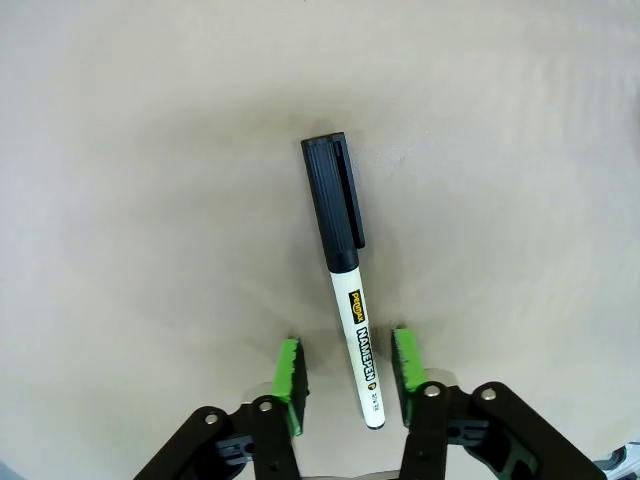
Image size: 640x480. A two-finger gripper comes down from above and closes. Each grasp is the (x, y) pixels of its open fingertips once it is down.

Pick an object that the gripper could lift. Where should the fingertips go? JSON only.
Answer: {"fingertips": [[313, 315], [391, 300]]}

